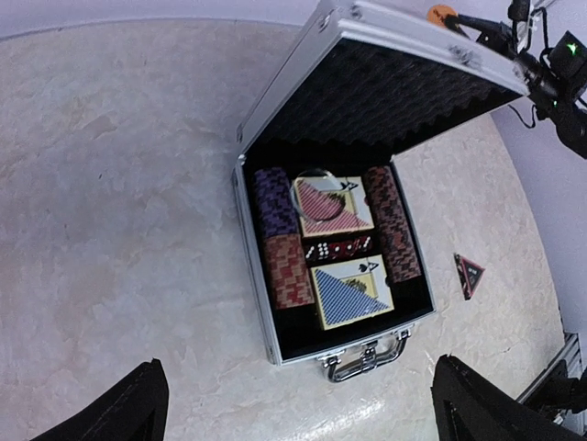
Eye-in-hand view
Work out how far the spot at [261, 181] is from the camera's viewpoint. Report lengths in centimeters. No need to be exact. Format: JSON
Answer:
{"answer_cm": 32}
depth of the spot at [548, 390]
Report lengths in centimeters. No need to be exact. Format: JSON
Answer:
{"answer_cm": 42}
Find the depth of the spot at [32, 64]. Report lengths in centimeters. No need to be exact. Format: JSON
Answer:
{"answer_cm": 30}
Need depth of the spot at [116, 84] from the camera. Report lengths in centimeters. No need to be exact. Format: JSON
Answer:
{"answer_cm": 33}
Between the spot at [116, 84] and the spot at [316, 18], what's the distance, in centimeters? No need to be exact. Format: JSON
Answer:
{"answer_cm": 30}
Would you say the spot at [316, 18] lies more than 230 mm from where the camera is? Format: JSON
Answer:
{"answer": false}
